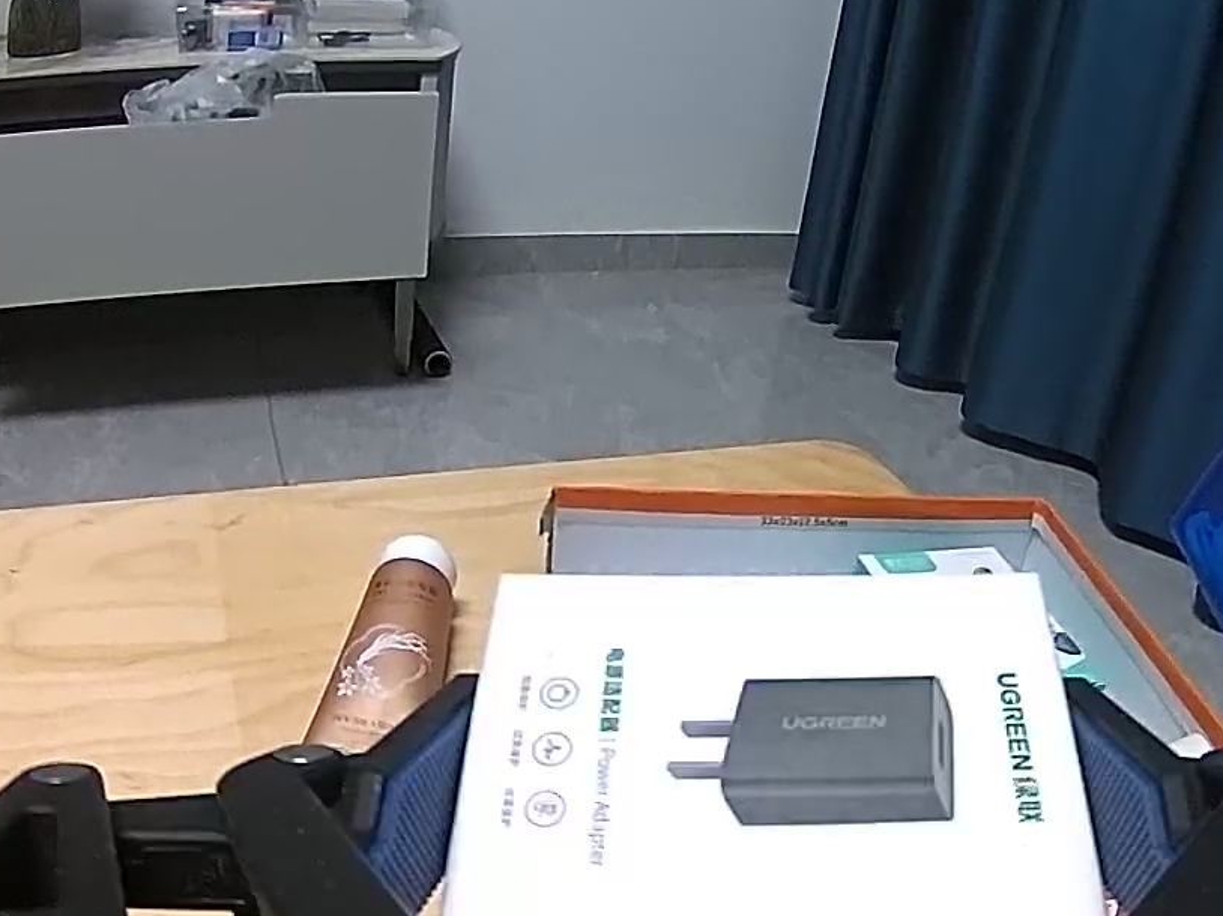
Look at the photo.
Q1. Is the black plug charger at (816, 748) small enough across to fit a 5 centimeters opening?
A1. Yes

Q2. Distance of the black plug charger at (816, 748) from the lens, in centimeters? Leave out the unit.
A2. 12.1

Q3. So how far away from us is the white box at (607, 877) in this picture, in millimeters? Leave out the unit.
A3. 111

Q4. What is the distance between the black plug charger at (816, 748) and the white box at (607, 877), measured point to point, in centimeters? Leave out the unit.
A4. 2.7

